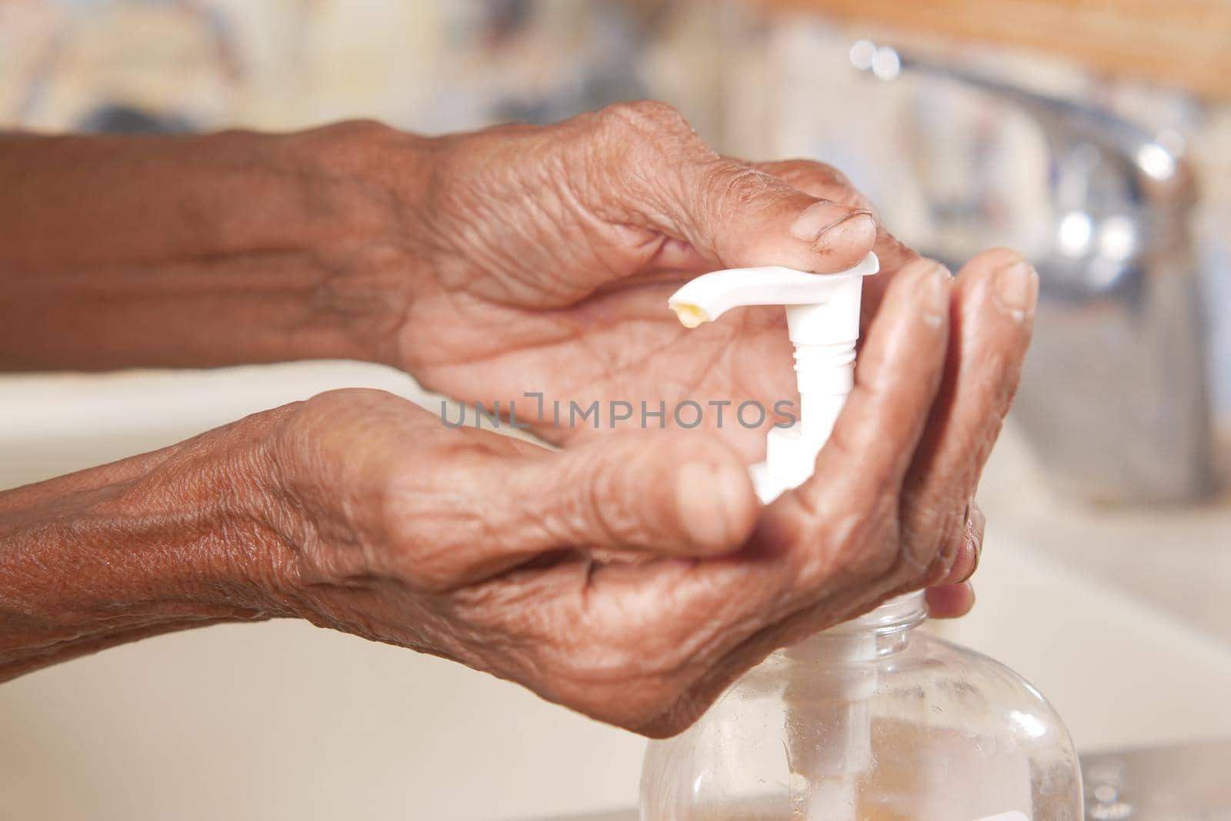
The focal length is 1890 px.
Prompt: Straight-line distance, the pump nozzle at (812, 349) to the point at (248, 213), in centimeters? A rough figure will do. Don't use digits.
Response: Twenty-five centimetres

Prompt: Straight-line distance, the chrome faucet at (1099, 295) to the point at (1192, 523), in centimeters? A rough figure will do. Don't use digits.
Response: Eight centimetres

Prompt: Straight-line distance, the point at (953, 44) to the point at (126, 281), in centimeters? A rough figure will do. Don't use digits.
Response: Thirty-seven centimetres

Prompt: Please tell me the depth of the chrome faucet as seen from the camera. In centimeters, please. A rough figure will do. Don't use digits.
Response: Sixty centimetres

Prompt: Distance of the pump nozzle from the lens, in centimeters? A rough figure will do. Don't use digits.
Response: Thirty-five centimetres

